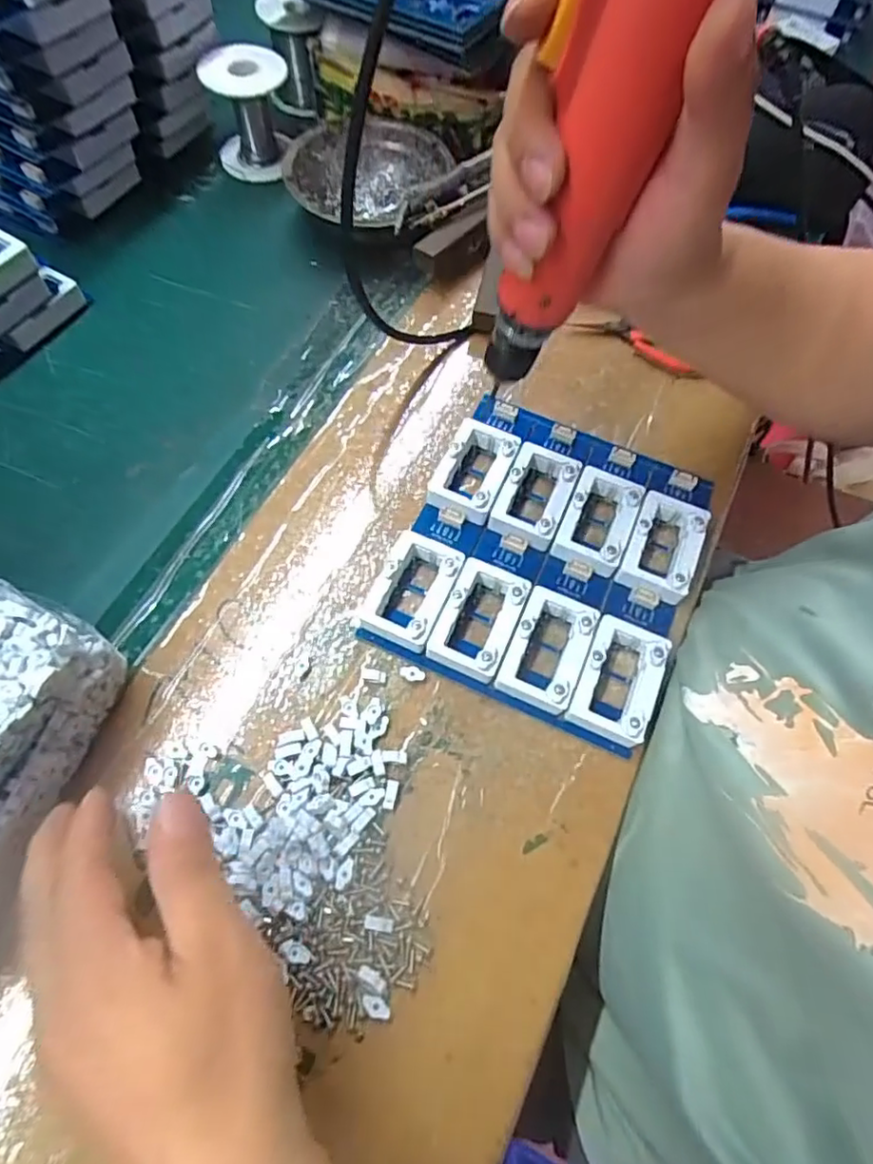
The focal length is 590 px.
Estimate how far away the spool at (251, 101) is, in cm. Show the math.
Endpoints: (242, 42), (246, 182)
Real size ~ 11.3 cm
Size in the image = sqrt((246 - 242)**2 + (182 - 42)**2) = 140 px
Distance = focal length * real size / size in the image = 590 * 11.3 / 140 = 47.6 cm
